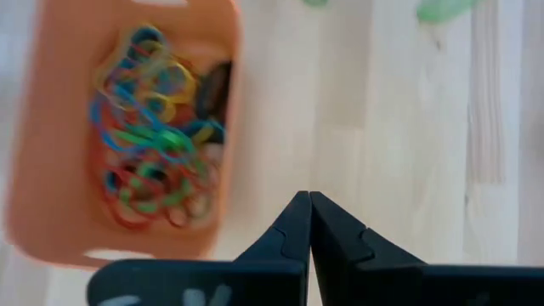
### Which is at less depth: pixel <376, 117> or pixel <11, 207>?
Pixel <11, 207>

### Estimate the camera's range to pixel <116, 93>.
0.234 m

### I'd like the distance from the camera to pixel <410, 138>.
0.253 m

### Depth reading at pixel <92, 77>?
0.235 m

### I want to know how far pixel <183, 205> is from the camera.
0.248 m

### For this image, determine the depth of pixel <4, 161>.
0.267 m

### Estimate the true distance between pixel <116, 93> and pixel <11, 207>.
0.111 m

